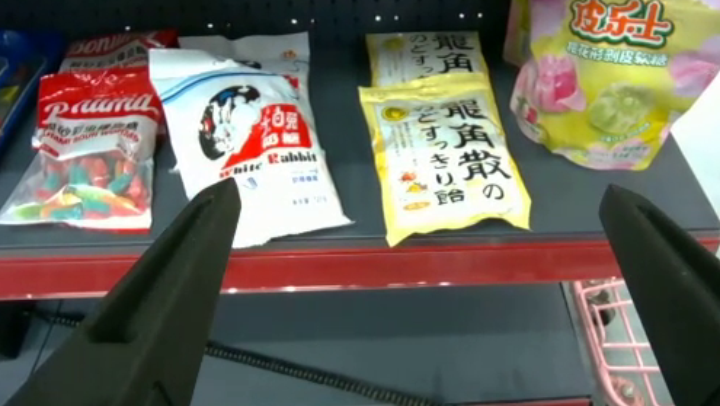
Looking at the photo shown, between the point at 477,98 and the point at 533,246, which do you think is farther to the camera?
the point at 477,98

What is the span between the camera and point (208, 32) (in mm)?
490

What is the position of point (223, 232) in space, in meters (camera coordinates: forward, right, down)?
(0.119, -0.033, 0.007)

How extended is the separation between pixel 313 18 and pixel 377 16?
0.063 m

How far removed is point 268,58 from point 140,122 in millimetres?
131

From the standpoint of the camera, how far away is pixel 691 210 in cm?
35.8

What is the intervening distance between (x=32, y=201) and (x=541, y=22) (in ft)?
1.301

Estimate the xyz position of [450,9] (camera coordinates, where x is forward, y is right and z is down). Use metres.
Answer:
(0.471, 0.088, -0.189)

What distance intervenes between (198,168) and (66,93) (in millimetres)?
148

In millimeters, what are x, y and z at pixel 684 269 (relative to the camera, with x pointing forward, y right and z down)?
(91, 64, 13)

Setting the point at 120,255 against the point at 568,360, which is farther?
the point at 568,360

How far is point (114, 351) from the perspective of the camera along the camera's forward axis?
0.078 m

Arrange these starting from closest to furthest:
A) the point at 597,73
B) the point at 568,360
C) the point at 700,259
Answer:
1. the point at 700,259
2. the point at 597,73
3. the point at 568,360

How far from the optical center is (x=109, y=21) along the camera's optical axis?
48.2cm

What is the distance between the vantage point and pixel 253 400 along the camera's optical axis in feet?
1.897

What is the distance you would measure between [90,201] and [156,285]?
0.310 m

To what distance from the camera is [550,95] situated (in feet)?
1.220

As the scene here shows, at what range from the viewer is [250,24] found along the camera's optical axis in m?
0.484

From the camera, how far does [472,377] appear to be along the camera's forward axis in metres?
0.584

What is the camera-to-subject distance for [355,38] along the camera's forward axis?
493 mm

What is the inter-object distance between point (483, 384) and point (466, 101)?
360 mm

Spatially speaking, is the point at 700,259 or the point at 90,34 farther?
the point at 90,34

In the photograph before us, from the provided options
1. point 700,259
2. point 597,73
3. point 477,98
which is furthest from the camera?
point 477,98
